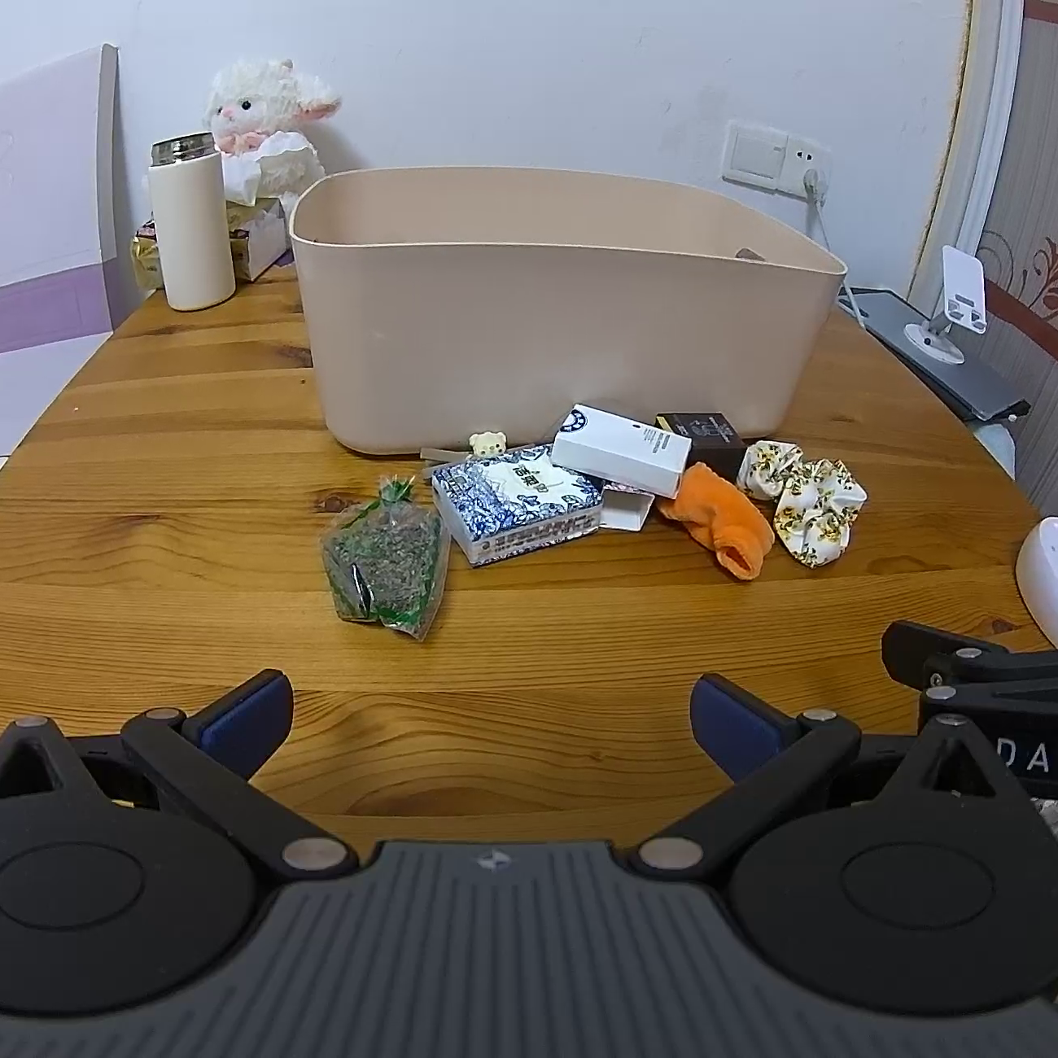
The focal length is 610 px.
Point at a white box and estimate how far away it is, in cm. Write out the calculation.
Position in the image: (608, 446)
Edge pixels: (559, 431), (683, 469)
Size in the image = sqrt((683 - 559)^2 + (469 - 431)^2) = 130 px
Actual size: about 5.8 cm
Depth = focal length * actual size / size in the image = 610 * 5.8 / 130 = 27.2 cm
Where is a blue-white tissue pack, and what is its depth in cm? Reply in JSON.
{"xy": [504, 504], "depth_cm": 25.5}
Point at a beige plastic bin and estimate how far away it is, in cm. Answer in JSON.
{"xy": [468, 303], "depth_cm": 24.1}
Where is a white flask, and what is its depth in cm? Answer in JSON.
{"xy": [188, 200], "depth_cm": 38.9}
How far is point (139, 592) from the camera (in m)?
0.233
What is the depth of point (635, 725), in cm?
20.5
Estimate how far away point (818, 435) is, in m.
0.362
